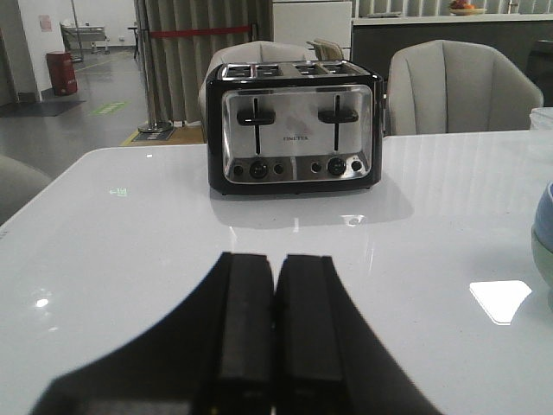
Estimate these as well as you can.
1. Tell me how far into the scene pixel <240, 258> sits, measured from the camera. A rough figure will do. Don't use digits.
One hundred fourteen millimetres
2. In terms of depth, which comes first from the camera: pixel <389, 243> or pixel <379, 327>?
Pixel <379, 327>
3. Could you tell me how far apart pixel <116, 157> and pixel <329, 240> really are? A rough figure will do. Don't use digits.
Five hundred twenty-eight millimetres
4. What's the z-distance of pixel <329, 240> from the camera? A rough figure will do. Don't use digits.
Five hundred twenty-one millimetres
5. Give the depth of pixel <116, 157> relative to the camera. A rough figure will do. Don't use digits.
Eight hundred fifty-six millimetres
